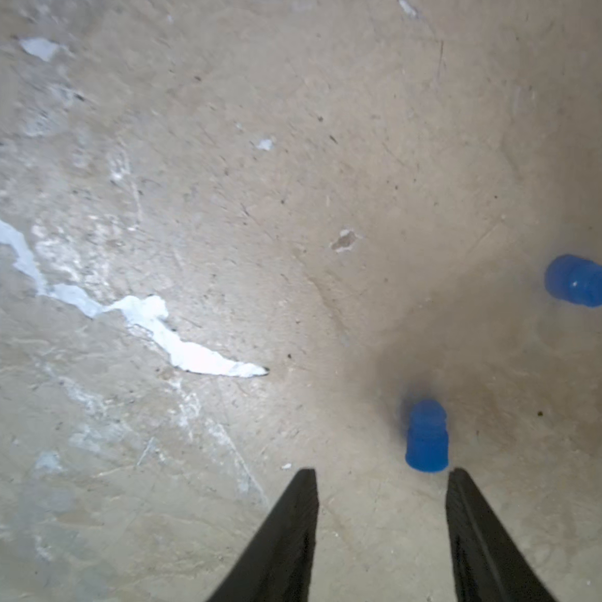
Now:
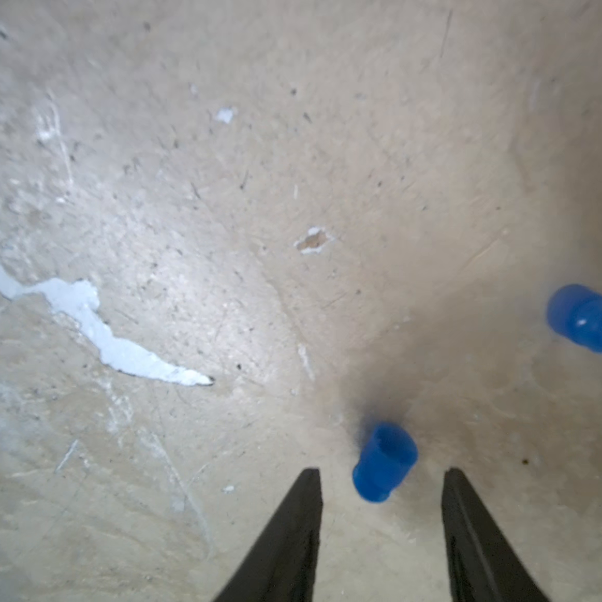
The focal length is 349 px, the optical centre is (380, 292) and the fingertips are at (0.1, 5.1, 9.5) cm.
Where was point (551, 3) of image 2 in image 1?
[522, 26]
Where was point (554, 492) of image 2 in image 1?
[567, 438]
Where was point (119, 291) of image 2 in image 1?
[184, 301]
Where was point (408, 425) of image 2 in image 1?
[437, 391]
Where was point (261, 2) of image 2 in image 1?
[289, 50]
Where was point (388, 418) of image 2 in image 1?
[420, 387]
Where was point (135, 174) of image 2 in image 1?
[193, 200]
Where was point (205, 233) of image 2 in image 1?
[254, 244]
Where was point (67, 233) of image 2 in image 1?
[138, 256]
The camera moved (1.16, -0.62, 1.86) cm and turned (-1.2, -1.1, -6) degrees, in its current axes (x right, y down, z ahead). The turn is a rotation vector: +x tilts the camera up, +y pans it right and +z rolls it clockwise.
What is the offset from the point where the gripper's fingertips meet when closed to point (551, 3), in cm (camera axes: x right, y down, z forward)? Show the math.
Match in image 1: (522, 26)
Lens distortion: small, but non-square pixels can throw off triangulation
Estimated depth ≈ 9.3 cm
Right of the camera ≈ 4.6 cm
Down from the camera ≈ -7.2 cm
Offset = (right, down, depth) - fingertips = (4.6, -7.2, 9.3) - (0.1, 5.1, 9.5) = (4.5, -12.3, -0.2) cm
Would closing now pinch that exact spot? no
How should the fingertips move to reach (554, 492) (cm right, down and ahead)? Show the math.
Match in image 1: (567, 438)
Lens distortion: small
Without the rotation = (567, 438) rotated by (1.2, 1.1, 6) degrees = (558, 450)
Shift in y = 450 - 492 = -42 px
Pixels from centre = 450 - 292 = 158 px
Depth = (focal length * move down - pixels from centre * move ahead) / shift = (349 * (-0.62) - 158 * 1.86) / (-42) = (-216.38 - 293.88) / (-42) = -510.26 / (-42) = 12.1 cm
Right of the camera ≈ 6.0 cm
Down from the camera ≈ 6.5 cm
Offset = (right, down, depth) - fingertips = (6.0, 6.5, 12.1) - (0.1, 5.1, 9.5) = (5.9, 1.4, 2.6) cm
Would closing now pinch that exact spot? no
